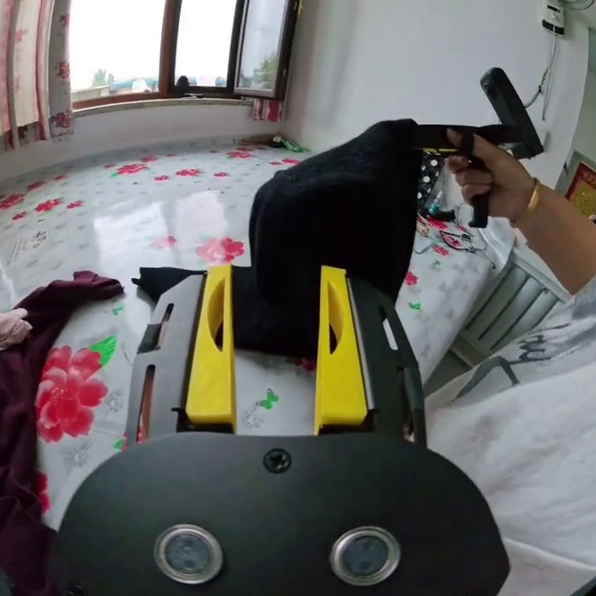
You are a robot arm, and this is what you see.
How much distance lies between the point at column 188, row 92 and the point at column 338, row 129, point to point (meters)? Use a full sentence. The distance from the point at column 188, row 92 to the point at column 338, row 129 is 1.2 metres.
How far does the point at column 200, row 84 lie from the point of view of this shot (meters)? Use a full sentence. The camera depth at the point at column 200, row 84 is 1.4 metres.
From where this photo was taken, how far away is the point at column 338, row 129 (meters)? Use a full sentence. The picture puts the point at column 338, row 129 at a depth of 1.5 metres.
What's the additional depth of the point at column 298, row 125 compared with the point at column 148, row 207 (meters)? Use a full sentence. From the viewpoint, the point at column 298, row 125 is farther than the point at column 148, row 207 by approximately 0.9 metres.
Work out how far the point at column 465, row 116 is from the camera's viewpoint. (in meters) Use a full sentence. Looking through the camera, the point at column 465, row 116 is about 0.9 metres away.
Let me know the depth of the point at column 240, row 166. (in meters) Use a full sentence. The distance between the lens and the point at column 240, row 166 is 1.2 metres.
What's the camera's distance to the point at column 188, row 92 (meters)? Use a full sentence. The point at column 188, row 92 appears at a camera distance of 1.3 metres.
